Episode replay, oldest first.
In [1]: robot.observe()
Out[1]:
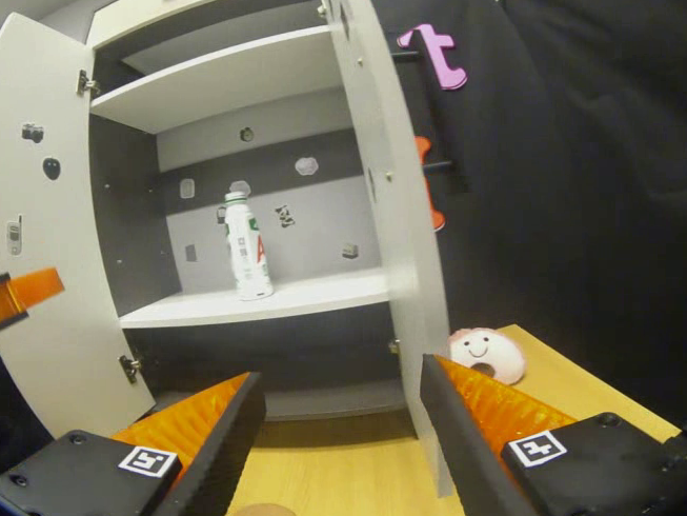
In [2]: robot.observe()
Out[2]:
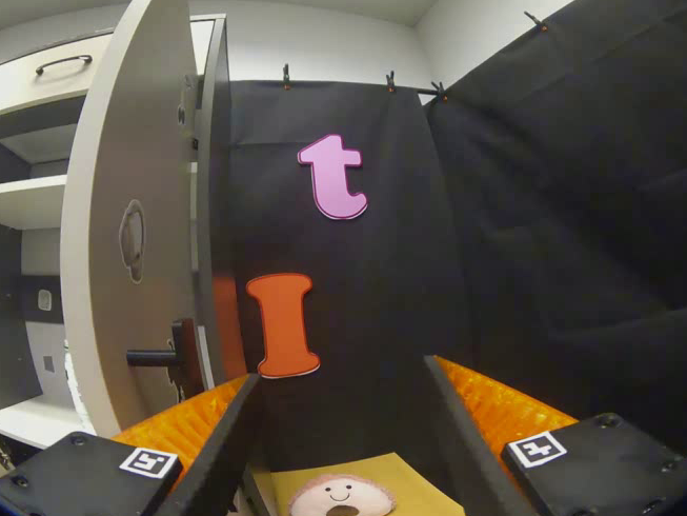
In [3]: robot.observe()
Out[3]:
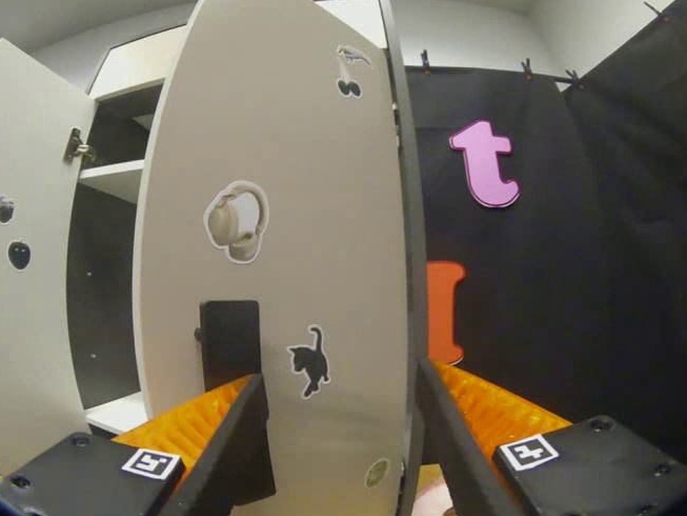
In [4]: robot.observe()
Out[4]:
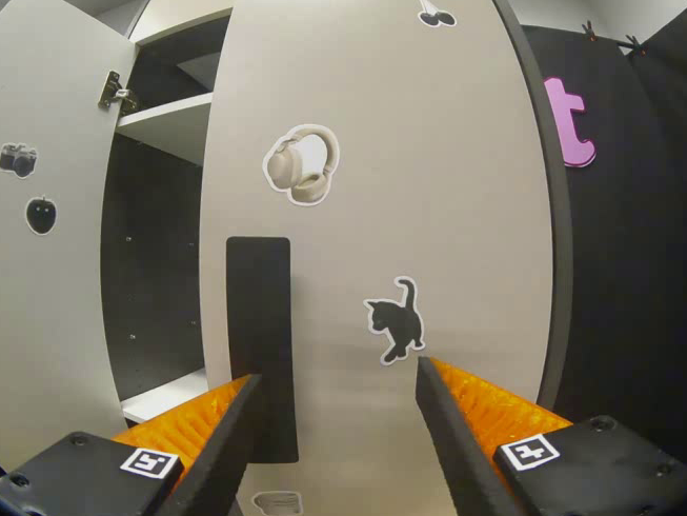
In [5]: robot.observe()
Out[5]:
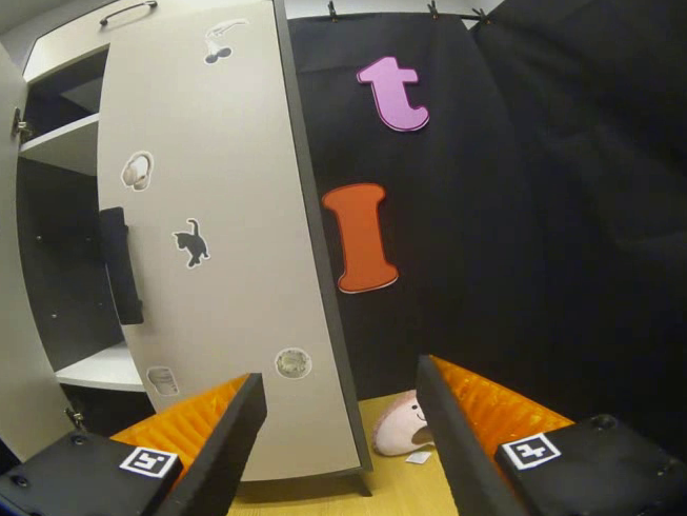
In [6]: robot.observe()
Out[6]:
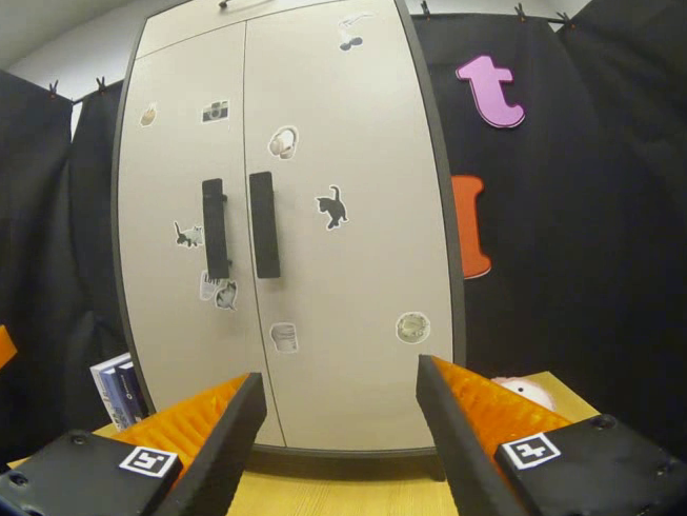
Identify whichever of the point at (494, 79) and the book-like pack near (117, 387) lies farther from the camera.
In this photo, of the point at (494, 79) and the book-like pack near (117, 387), the more distant one is the point at (494, 79).
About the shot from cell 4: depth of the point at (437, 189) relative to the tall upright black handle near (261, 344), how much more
The range offset of the point at (437, 189) beyond the tall upright black handle near (261, 344) is 3.1 cm.
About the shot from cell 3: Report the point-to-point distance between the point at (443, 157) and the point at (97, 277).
Taking depth into account, the point at (443, 157) and the point at (97, 277) are 89.7 cm apart.
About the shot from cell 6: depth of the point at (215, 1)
The point at (215, 1) is at a depth of 43.2 cm.
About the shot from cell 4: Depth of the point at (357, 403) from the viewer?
The distance between the lens and the point at (357, 403) is 22.6 cm.
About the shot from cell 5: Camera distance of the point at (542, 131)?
Along the camera's viewing axis, the point at (542, 131) is 83.7 cm out.
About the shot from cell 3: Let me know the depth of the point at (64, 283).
The depth of the point at (64, 283) is 40.5 cm.
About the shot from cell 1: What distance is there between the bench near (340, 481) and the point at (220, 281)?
Between the bench near (340, 481) and the point at (220, 281), the distance is 61.6 cm.
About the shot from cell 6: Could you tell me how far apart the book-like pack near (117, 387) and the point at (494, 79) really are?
The distance from the book-like pack near (117, 387) to the point at (494, 79) is 134.9 cm.
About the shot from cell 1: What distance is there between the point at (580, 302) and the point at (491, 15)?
Straight-line distance, the point at (580, 302) to the point at (491, 15): 120.2 cm.
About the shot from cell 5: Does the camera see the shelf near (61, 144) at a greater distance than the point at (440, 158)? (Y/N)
N
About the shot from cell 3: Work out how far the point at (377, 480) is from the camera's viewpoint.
The point at (377, 480) sits 28.5 cm from the camera.
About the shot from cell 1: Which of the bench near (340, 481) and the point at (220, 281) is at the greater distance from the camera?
When the bench near (340, 481) and the point at (220, 281) are compared by camera distance, the farther is the point at (220, 281).
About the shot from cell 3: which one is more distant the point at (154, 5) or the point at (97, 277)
Of the two, the point at (154, 5) and the point at (97, 277), the farther is the point at (154, 5).
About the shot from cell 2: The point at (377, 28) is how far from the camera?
Looking through the camera, the point at (377, 28) is about 170.9 cm away.
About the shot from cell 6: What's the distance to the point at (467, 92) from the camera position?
The z-distance from the camera to the point at (467, 92) is 87.7 cm.
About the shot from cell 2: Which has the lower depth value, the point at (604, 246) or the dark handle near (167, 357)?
Of the point at (604, 246) and the dark handle near (167, 357), the one in front from the camera's view is the dark handle near (167, 357).
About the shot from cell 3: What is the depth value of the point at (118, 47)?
The depth of the point at (118, 47) is 42.1 cm.
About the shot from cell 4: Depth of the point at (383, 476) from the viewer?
The image puts the point at (383, 476) at a depth of 22.3 cm.
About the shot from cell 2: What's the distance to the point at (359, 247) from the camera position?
The estimated depth of the point at (359, 247) from the camera is 92.9 cm.
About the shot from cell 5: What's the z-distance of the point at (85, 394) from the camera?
The point at (85, 394) appears at a camera distance of 49.1 cm.
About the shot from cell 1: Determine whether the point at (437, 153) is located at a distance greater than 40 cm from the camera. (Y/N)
Y
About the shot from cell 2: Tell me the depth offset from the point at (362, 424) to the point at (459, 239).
Along the optical axis, the point at (459, 239) is offset behind the point at (362, 424) by 16.7 cm.
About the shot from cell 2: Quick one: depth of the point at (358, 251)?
By my estimate, the point at (358, 251) is 92.7 cm from the camera.
